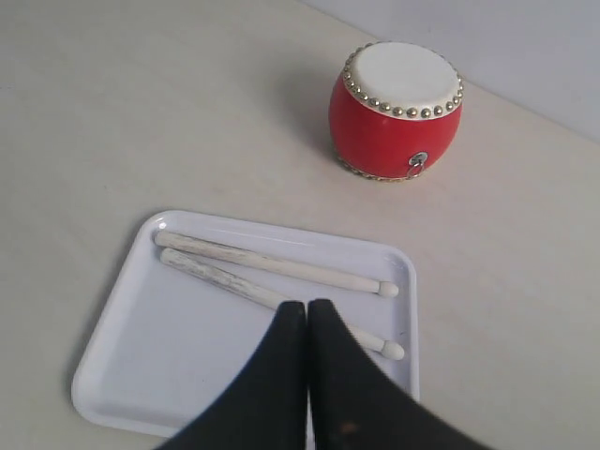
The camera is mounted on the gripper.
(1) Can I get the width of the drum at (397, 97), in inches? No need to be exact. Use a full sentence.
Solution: The width across the drum at (397, 97) works out to 5 in.
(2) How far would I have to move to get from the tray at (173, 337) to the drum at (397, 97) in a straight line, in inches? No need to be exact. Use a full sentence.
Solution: Measured point to point, the tray at (173, 337) and the drum at (397, 97) are 12 in apart.
